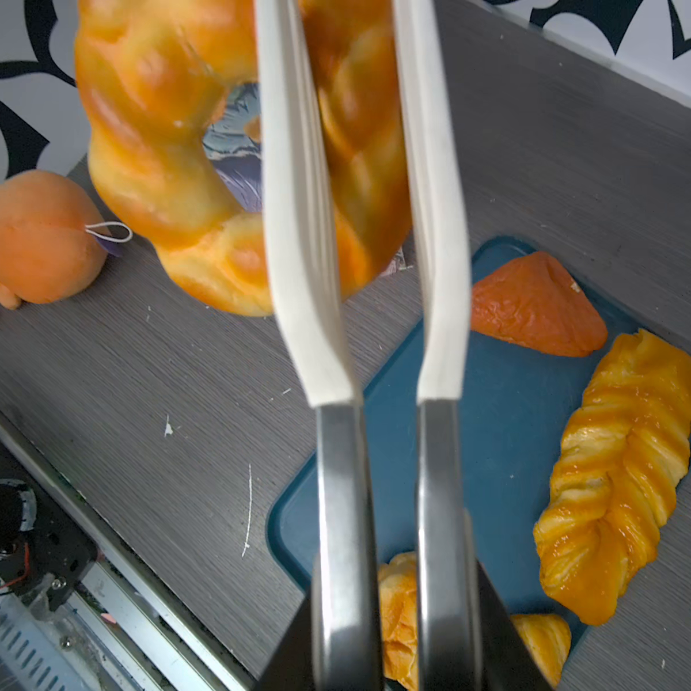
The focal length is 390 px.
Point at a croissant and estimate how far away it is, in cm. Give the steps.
Pixel: (621, 466)
Endpoints: (572, 610), (662, 340)
Size in the image = √((662 - 572)² + (610 - 340)²) = 285 px
True size ≈ 22.2 cm
Depth = focal length · true size / size in the image = 390 · 22.2 / 285 = 30.4 cm
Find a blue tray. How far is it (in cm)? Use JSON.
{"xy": [525, 387], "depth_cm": 37.4}
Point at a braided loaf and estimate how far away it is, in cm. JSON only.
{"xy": [164, 56], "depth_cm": 10.1}
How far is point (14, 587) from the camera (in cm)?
36.6
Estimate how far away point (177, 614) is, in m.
0.362
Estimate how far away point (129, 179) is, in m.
0.113
